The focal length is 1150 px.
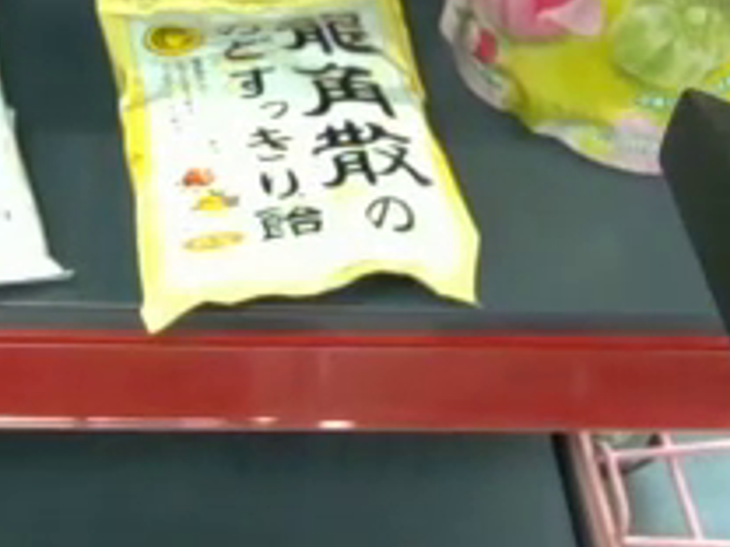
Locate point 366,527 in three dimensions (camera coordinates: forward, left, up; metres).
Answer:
(0.672, 0.002, -0.141)

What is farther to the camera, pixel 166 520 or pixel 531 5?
pixel 166 520

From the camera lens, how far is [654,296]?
1.337 ft

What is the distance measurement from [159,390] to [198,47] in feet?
0.421

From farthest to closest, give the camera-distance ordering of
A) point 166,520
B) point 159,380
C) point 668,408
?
1. point 166,520
2. point 668,408
3. point 159,380

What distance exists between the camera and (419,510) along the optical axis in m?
0.683

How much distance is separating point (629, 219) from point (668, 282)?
2.7cm

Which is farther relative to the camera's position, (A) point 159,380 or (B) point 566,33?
(B) point 566,33

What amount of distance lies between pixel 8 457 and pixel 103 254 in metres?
0.323

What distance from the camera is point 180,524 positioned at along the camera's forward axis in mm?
652

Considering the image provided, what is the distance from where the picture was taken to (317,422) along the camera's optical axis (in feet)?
1.254

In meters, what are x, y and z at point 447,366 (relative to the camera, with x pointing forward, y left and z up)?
(0.386, -0.025, -0.029)

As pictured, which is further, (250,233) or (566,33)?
(566,33)

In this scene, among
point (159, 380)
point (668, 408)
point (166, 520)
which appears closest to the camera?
point (159, 380)

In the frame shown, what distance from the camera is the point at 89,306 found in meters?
0.359

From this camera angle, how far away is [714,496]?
753 mm

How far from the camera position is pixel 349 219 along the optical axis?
0.375 metres

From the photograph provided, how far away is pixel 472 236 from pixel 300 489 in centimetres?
32.1

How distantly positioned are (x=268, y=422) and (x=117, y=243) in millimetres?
76

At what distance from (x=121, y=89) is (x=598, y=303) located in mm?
179

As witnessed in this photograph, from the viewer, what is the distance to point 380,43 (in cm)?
43.4

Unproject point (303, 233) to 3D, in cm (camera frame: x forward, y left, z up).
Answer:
(36.9, 2.0, 1.3)

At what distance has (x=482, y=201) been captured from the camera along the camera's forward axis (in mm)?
421
